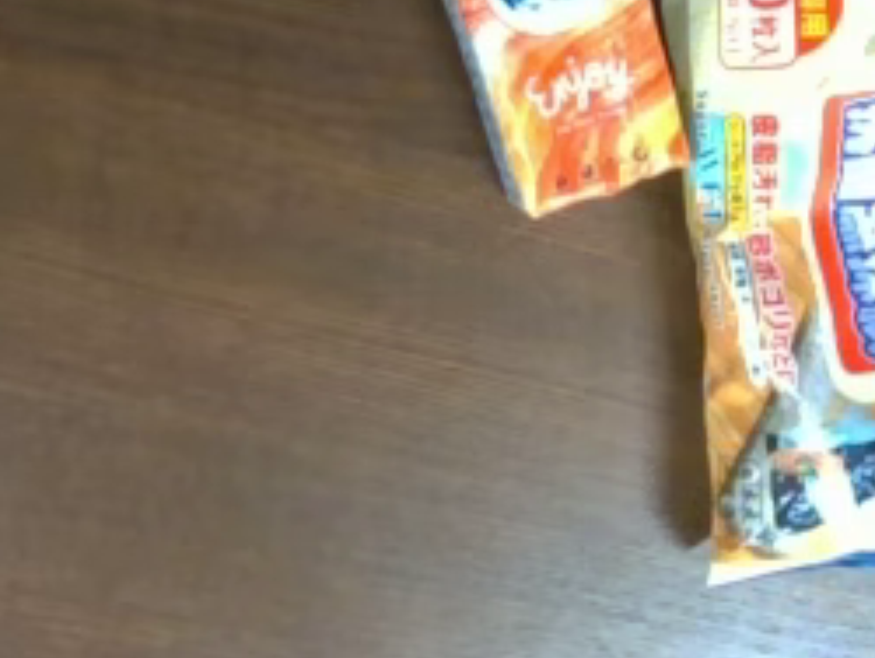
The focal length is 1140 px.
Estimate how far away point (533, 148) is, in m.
0.319
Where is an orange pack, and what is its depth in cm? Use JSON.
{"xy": [551, 8], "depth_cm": 31.1}
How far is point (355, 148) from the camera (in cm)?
34.1
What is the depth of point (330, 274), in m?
0.343
